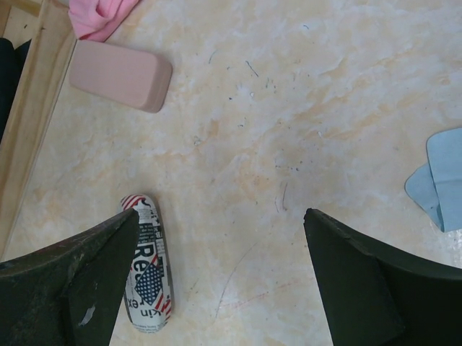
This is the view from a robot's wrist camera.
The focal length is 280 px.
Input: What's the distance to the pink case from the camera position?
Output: The depth is 344mm.
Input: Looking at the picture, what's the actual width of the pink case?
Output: About 65mm, judging by the image.
